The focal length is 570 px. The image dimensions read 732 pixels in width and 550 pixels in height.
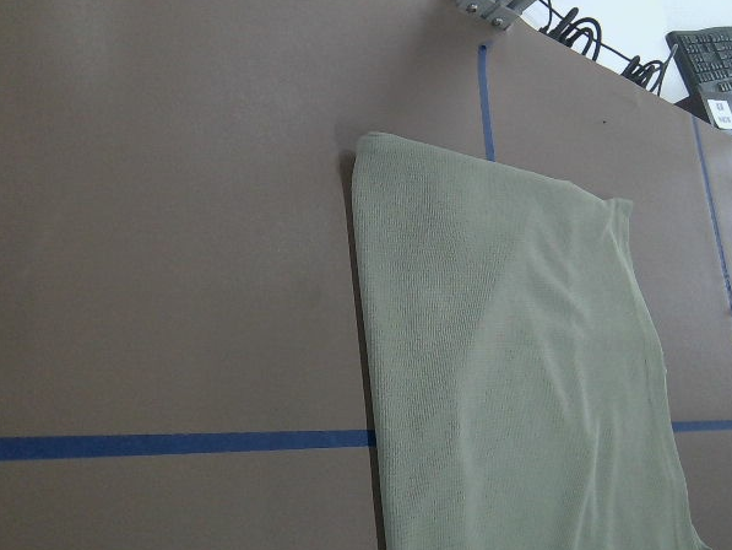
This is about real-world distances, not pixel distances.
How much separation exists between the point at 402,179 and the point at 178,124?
0.165 metres

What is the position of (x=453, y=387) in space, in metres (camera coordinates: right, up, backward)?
(0.061, -0.079, -0.398)

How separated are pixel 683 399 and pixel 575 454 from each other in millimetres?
192

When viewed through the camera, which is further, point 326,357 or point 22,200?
point 326,357

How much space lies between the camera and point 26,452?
252 mm

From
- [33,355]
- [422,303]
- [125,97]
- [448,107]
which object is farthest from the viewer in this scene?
[448,107]

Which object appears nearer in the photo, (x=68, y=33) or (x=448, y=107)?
(x=68, y=33)

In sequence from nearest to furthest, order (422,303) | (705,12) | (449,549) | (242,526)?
(242,526) → (449,549) → (422,303) → (705,12)

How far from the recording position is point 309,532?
31.5cm

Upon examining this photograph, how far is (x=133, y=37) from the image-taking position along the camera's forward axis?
336mm

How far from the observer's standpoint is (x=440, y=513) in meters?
0.364

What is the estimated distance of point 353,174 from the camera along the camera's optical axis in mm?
401

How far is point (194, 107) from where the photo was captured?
34.6 cm

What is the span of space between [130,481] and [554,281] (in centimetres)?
36.8

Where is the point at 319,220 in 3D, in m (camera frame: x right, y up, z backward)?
(-0.031, 0.036, -0.375)

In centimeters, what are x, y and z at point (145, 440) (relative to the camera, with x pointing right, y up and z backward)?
(-10.9, -8.2, -28.1)

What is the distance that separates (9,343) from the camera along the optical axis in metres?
0.260

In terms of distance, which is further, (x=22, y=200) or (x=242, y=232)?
(x=242, y=232)

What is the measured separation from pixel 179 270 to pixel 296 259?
73mm

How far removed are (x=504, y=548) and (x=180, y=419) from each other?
0.240 meters

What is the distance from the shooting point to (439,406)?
0.386 m

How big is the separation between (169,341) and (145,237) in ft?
0.190

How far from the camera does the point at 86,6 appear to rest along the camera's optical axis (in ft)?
1.066
